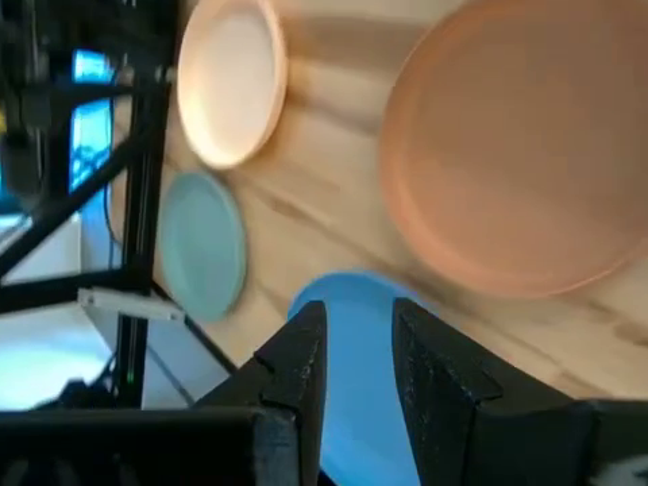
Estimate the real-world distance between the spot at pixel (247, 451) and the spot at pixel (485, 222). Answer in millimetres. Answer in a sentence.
A straight line from the spot at pixel (247, 451) to the spot at pixel (485, 222) would be 292 mm long.
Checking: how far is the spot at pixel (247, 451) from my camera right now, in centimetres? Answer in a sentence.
From where the picture was taken, the spot at pixel (247, 451) is about 3.6 cm away.
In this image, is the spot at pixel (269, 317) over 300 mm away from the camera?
yes
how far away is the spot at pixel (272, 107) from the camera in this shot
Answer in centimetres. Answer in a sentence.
The spot at pixel (272, 107) appears at a camera distance of 42.2 cm.
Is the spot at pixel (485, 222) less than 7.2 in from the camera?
no
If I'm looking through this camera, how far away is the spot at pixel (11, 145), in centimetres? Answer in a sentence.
The spot at pixel (11, 145) lies at roughly 29.2 cm from the camera.
